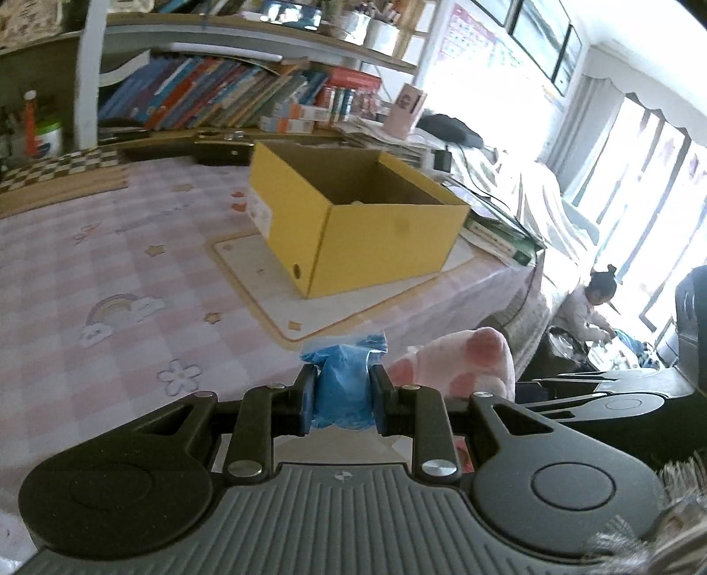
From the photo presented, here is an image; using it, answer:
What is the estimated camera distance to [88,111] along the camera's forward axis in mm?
424

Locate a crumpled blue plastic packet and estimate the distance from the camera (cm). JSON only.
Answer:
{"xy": [343, 385], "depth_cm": 13.3}

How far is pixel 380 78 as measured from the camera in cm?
94.9

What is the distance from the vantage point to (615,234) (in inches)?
112.80

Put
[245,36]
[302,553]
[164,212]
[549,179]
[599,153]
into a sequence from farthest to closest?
[599,153]
[549,179]
[245,36]
[164,212]
[302,553]

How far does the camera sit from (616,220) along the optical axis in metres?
2.800

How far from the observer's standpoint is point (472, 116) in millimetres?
1665

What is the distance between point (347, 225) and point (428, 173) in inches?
24.86

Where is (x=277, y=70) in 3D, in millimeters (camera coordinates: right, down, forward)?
(-169, -589, 716)

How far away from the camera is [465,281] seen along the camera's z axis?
49.8 cm

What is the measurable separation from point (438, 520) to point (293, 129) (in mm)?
921

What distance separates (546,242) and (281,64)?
86.93 inches

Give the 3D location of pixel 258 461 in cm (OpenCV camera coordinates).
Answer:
(-1.8, 3.5, 6.3)

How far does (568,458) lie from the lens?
2.12 inches

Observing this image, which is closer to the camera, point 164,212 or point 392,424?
point 392,424

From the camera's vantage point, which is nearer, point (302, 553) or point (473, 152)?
point (302, 553)

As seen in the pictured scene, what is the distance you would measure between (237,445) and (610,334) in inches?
86.62

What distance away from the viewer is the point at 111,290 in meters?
0.297
